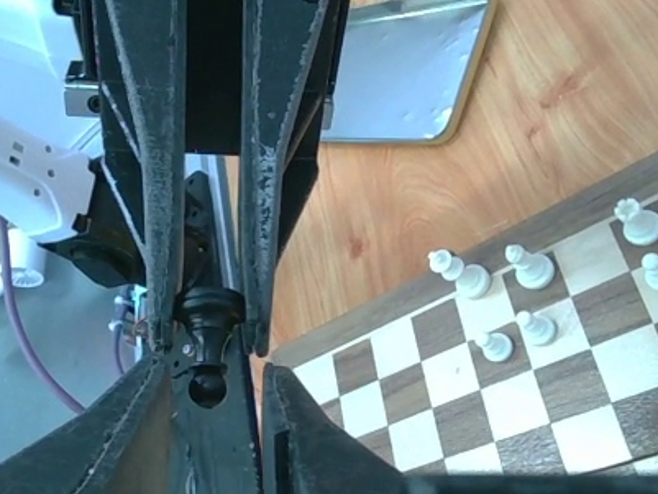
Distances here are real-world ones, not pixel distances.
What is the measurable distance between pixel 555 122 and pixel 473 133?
2.23 inches

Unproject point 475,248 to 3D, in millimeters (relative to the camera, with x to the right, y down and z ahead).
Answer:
(85, 2, 434)

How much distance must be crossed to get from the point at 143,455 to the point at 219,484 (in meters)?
0.444

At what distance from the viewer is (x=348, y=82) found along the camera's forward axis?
0.595m

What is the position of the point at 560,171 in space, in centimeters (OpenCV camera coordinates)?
(13.7, -4.4, 44.4)

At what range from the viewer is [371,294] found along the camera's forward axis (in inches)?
19.68

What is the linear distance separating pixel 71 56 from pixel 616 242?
0.282 meters

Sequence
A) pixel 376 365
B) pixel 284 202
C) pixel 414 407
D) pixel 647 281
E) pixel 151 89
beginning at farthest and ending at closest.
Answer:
pixel 376 365
pixel 414 407
pixel 647 281
pixel 284 202
pixel 151 89

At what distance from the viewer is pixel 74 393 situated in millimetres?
694

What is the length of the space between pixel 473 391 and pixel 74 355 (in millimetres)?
478

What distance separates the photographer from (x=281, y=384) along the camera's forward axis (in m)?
0.124

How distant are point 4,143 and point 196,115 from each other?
319mm

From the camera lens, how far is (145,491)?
0.107 meters

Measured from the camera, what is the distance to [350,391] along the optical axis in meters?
0.447

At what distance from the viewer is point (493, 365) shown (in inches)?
15.50

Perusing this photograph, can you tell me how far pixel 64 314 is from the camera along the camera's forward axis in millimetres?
765

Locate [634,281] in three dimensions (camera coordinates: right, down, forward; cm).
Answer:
(14.9, 1.8, 36.6)

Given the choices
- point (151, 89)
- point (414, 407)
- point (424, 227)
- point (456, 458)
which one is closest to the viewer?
point (151, 89)

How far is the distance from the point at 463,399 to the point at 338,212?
20.1 centimetres

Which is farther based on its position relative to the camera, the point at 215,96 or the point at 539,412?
the point at 539,412

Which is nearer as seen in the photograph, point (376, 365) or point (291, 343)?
point (376, 365)

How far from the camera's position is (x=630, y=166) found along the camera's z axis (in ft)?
1.291

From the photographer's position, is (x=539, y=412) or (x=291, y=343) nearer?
(x=539, y=412)
